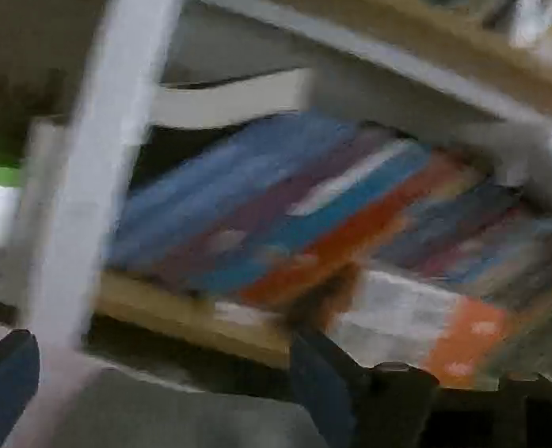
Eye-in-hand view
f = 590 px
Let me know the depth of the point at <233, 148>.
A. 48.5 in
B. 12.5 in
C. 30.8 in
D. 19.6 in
D
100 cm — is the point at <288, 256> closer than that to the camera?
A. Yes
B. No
A
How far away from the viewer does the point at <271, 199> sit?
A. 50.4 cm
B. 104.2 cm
A
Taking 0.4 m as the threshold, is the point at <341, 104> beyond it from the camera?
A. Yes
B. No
A
